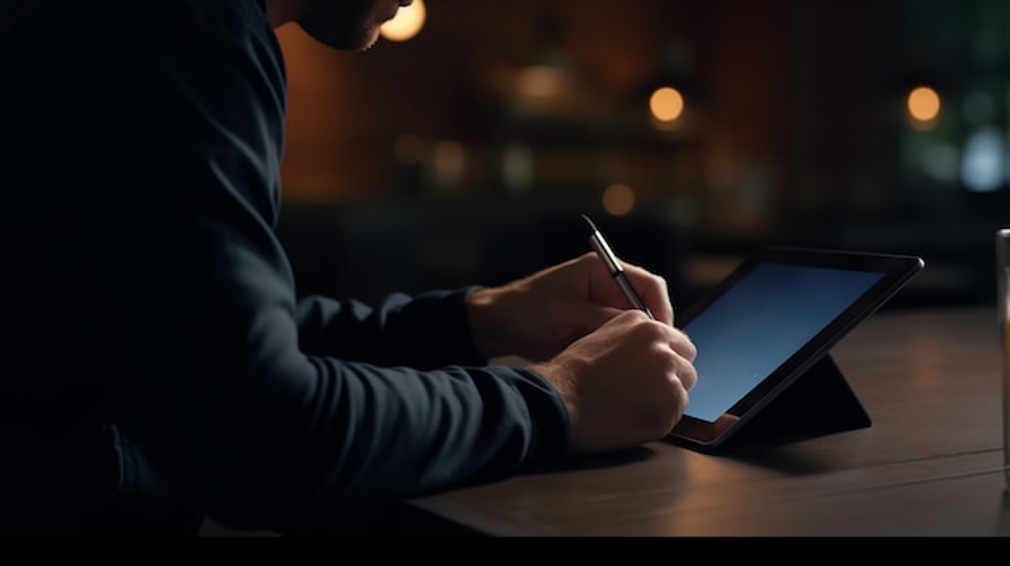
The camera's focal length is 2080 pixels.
If I drew a straight line from the stylus at column 615, row 266 to the tablet at column 776, row 331, how long would it be?
12cm

What's the distance to the tablet from the camera position?
148cm

Guess how far the stylus is from the lens.
150cm

Distance of pixel column 0, row 66 from the lens?
132cm

Estimate the camera's range to pixel column 289, row 392.
125cm

Find the depth of pixel column 99, row 486.
134cm

